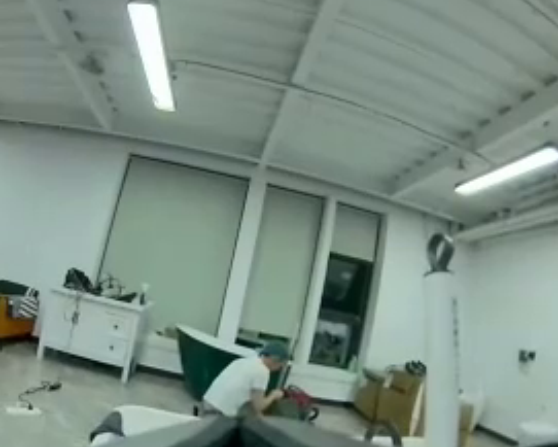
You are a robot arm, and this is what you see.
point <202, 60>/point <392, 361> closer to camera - Point <202, 60>
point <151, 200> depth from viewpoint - 11.4 ft
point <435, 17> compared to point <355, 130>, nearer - Point <435, 17>
